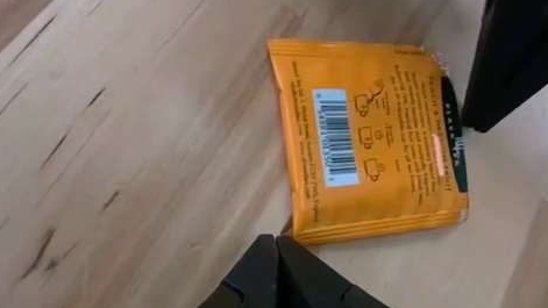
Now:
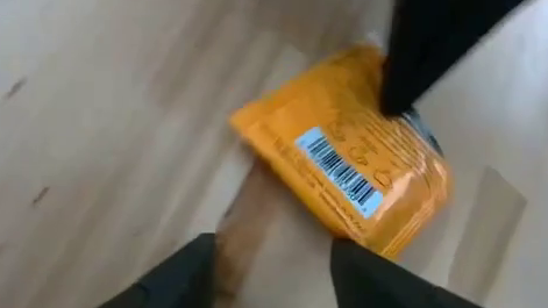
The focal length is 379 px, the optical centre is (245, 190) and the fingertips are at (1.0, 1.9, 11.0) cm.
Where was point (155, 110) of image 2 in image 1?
[220, 126]
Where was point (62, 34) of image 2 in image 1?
[140, 50]
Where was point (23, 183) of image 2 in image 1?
[96, 187]
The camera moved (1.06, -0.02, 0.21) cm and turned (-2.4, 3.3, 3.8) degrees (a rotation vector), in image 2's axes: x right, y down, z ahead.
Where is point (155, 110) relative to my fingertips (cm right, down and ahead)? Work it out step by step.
Same point in image 1: (220, 126)
Lens distortion: small
Corrected for the turn = (220, 126) rotated by (2.4, -3.3, -3.8) degrees = (193, 112)
Shift in x = 193 − 155 = 38 px
Pixels from centre = 193 − 245 = -52 px
Depth = (focal length × move right − pixels from centre × move ahead) / shift = (379 × 1.06 − (-52) × 0.21) / 38 = (401.74 − (-10.92)) / 38 = 412.66 / 38 = 10.9 cm
Right of the camera = (x − centre x) × depth / focal length = (155 − 245) × 10.9 / 379 = -2.6 cm
Down from the camera = (y − centre y) × depth / focal length = (110 − 190) × 10.9 / 379 = -2.3 cm
From the fingertips = (right, down, depth) − fingertips = (-2.6, -2.3, 10.9) − (1.0, 1.9, 11.0) = (-3.6, -4.2, -0.1) cm
Would the fingertips close on that exact spot? no
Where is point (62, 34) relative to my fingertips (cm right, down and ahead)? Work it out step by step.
Same point in image 1: (140, 50)
Lens distortion: small
Corrected for the turn = (140, 50) rotated by (2.4, -3.3, -3.8) degrees = (104, 37)
Shift in x = 104 − 62 = 42 px
Pixels from centre = 104 − 245 = -141 px
Depth = (focal length × move right − pixels from centre × move ahead) / shift = (379 × 1.06 − (-141) × 0.21) / 42 = (401.74 − (-29.61)) / 42 = 431.35 / 42 = 10.3 cm
Right of the camera = (x − centre x) × depth / focal length = (62 − 245) × 10.3 / 379 = -5.0 cm
Down from the camera = (y − centre y) × depth / focal length = (34 − 190) × 10.3 / 379 = -4.2 cm
From the fingertips = (right, down, depth) − fingertips = (-5.0, -4.2, 10.3) − (1.0, 1.9, 11.0) = (-6.0, -6.1, -0.7) cm
Would the fingertips close on that exact spot? no
